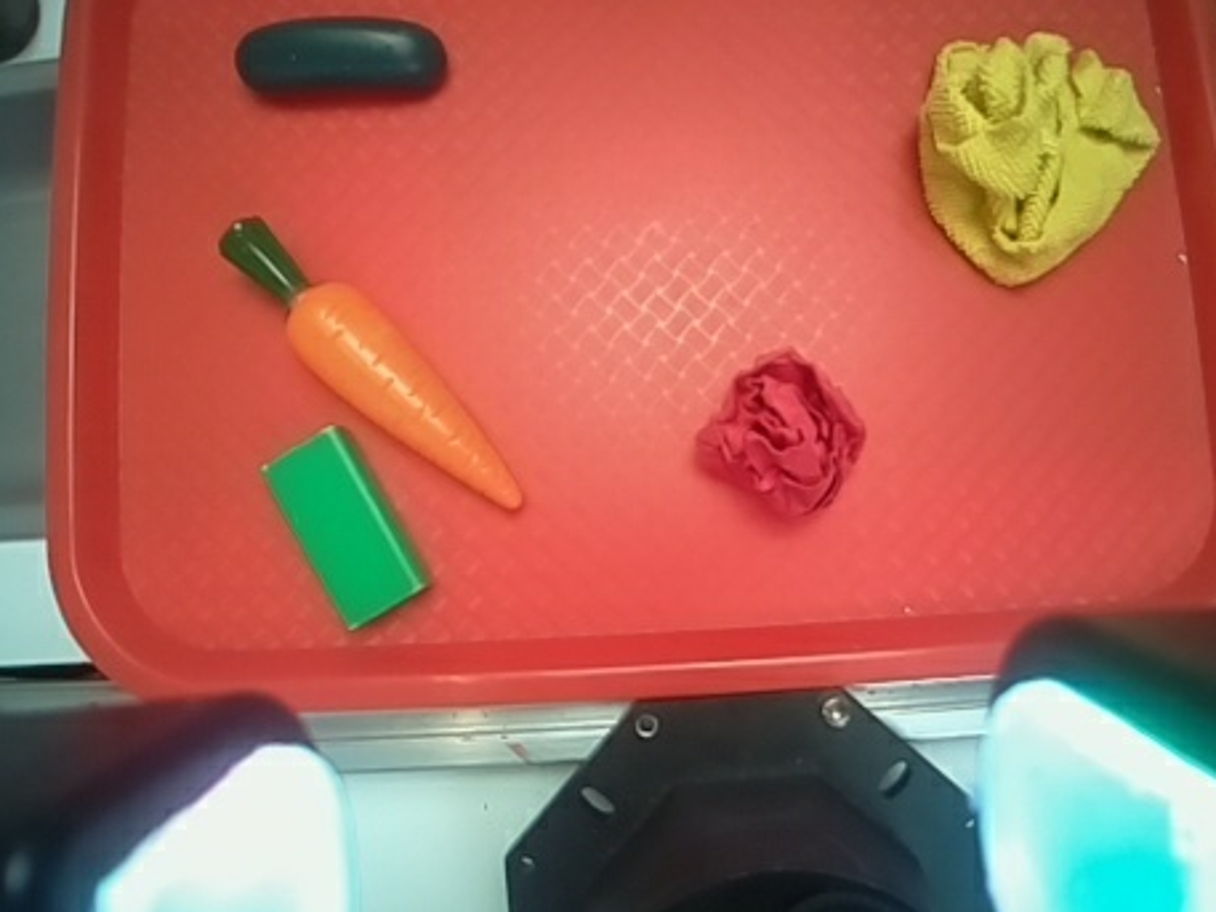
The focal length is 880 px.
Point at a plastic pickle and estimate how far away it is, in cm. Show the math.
Pixel: (339, 59)
Endpoints: (235, 58), (445, 58)
Size in the image = 445 - 235 = 210 px
True size ≈ 7.1 cm
Distance = focal length * true size / size in the image = 880 * 7.1 / 210 = 29.8 cm
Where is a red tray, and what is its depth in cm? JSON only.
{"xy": [666, 237], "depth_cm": 29.6}
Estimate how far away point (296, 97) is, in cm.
30.1
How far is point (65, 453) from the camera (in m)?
0.28
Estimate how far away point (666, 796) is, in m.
0.27
